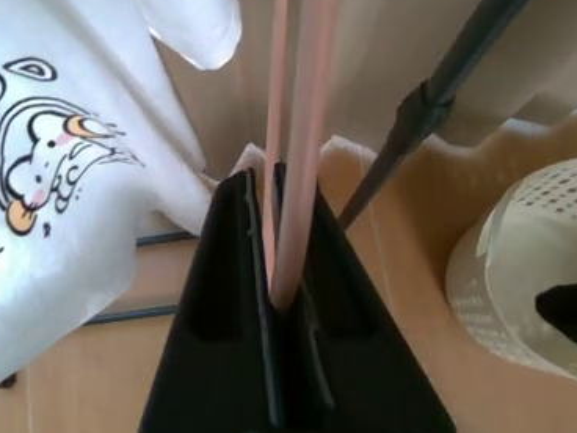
Compute the depth of point x=502, y=411 in camera coordinates.

110.6 cm

Range to point x=2, y=5?

27.9 cm

Depth order question: does point x=188, y=27 come after point x=108, y=225 going away from the camera?

no

What's the depth to point x=576, y=243?

116.6 cm

From where this photo was taken, how far away is point x=460, y=402?

110.7 cm

Please tell me the depth of point x=571, y=209 as seen from the camera.

110.3 cm

Not the pixel distance, the real one: how far is point x=460, y=402 from point x=502, y=411?

8.5 cm

